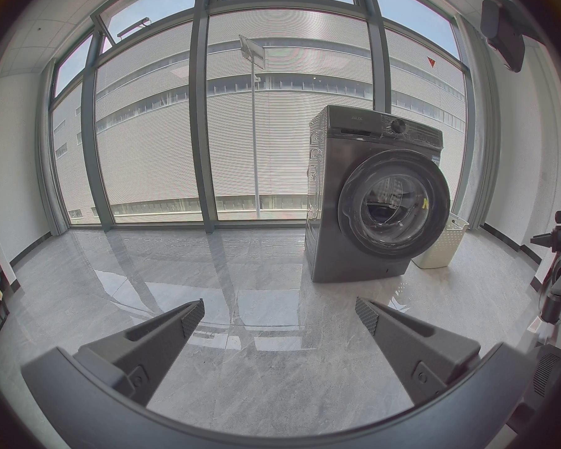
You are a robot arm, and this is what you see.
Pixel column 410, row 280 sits 79.9 cm from the camera.
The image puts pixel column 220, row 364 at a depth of 45.4 cm.
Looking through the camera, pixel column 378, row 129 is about 48.8 cm away.
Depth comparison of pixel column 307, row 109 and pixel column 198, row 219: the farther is pixel column 198, row 219.
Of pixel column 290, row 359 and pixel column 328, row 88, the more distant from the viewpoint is pixel column 328, row 88.
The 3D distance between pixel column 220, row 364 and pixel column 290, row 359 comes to 25.8 cm.
